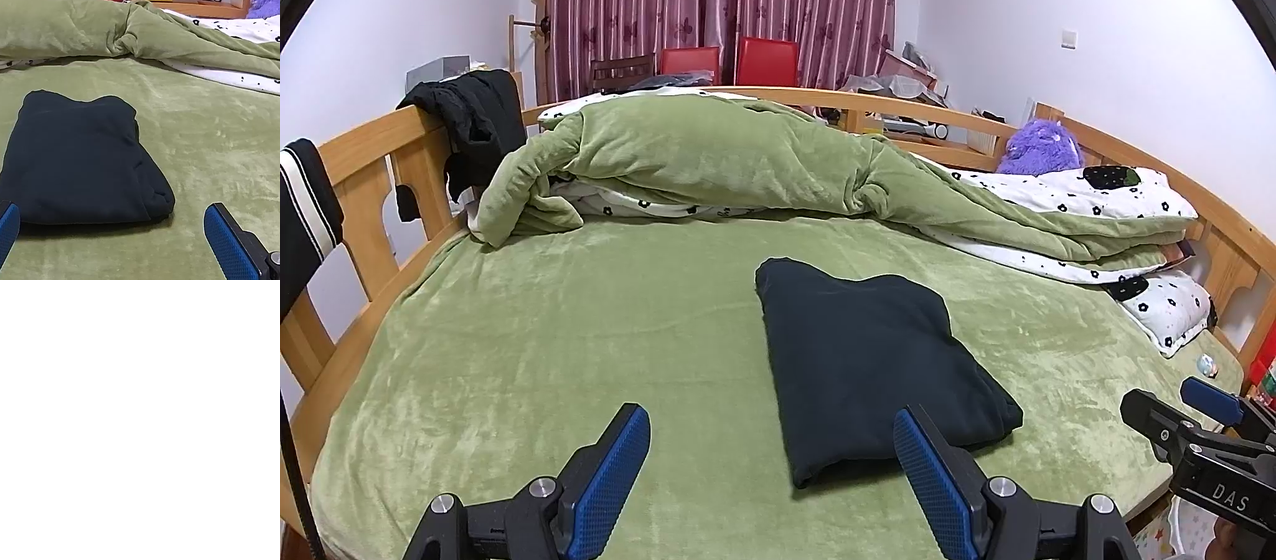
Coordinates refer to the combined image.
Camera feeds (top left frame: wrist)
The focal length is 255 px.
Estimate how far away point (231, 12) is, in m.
1.22
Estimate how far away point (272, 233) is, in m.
0.33
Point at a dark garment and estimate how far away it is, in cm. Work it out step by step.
Position in the image: (80, 163)
Edge pixels: (4, 155), (158, 167)
Span in the image = √((158 − 4)² + (167 − 155)²) = 154 px
Physical span ≈ 26.2 cm
Distance = focal length × physical span ÷ span in the image = 255 × 26.2 ÷ 154 = 43.4 cm
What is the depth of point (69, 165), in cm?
38.9
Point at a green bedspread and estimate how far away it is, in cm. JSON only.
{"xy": [230, 152], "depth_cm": 47.6}
